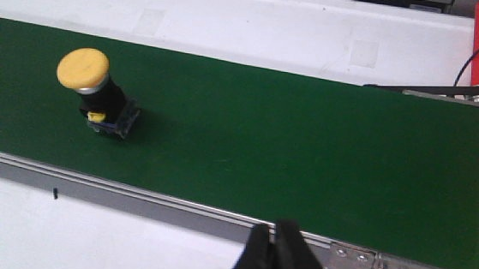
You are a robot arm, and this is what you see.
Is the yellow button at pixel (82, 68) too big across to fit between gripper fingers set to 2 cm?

Yes.

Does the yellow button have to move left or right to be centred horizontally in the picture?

Right.

